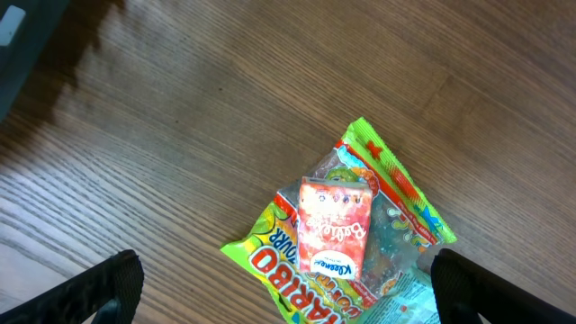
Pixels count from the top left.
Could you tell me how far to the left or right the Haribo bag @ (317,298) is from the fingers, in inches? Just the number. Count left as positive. -1.0
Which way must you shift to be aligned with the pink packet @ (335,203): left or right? right
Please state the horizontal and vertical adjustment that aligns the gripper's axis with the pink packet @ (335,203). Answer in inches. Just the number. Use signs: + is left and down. -1.3, 1.8
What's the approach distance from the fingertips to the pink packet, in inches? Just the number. 4.1
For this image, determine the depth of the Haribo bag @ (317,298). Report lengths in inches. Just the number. 9.8
